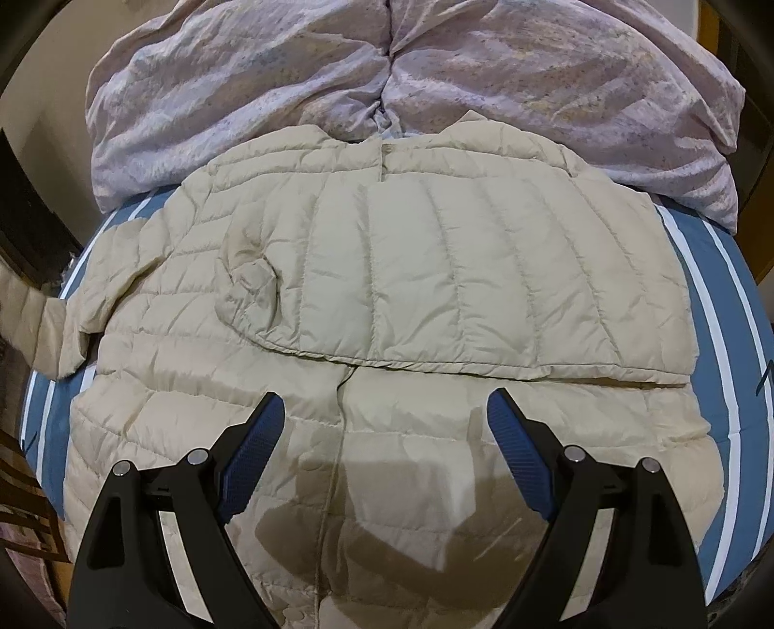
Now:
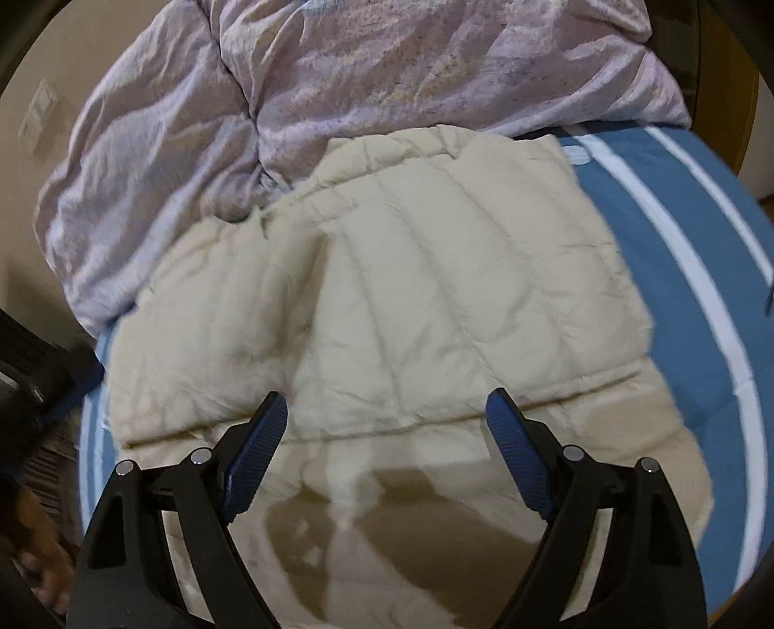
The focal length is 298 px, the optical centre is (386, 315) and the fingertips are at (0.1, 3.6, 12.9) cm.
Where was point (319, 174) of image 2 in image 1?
[453, 134]
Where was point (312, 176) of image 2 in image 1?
[444, 133]
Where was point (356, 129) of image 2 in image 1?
[496, 113]
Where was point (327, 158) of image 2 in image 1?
[461, 124]
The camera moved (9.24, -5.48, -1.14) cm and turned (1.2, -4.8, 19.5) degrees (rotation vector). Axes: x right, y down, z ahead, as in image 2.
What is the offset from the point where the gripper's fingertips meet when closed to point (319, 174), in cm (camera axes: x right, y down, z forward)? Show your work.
In image 1: (453, 134)
Lens distortion: too large to triangulate
Depth ≈ 27.4 cm
Right of the camera ≈ -6.9 cm
Down from the camera ≈ -14.3 cm
Offset = (right, down, depth) - fingertips = (-6.9, -14.3, 27.4) - (0.1, 3.6, 12.9) = (-7.0, -17.9, 14.5) cm
Would closing now pinch that exact spot? no
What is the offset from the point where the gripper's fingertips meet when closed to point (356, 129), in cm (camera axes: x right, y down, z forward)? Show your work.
In image 1: (496, 113)
Lens distortion: too large to triangulate
Depth ≈ 26.6 cm
Right of the camera ≈ -3.1 cm
Down from the camera ≈ -19.4 cm
Offset = (right, down, depth) - fingertips = (-3.1, -19.4, 26.6) - (0.1, 3.6, 12.9) = (-3.2, -23.0, 13.7) cm
Would closing now pinch that exact spot? no
